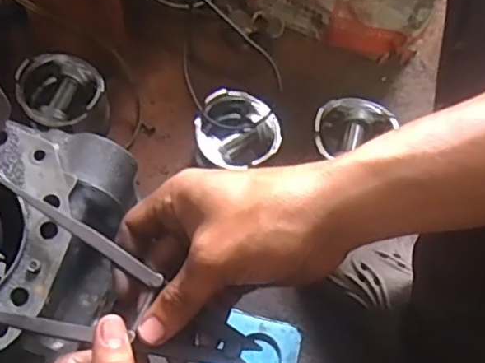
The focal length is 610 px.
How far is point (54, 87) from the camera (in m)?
0.67
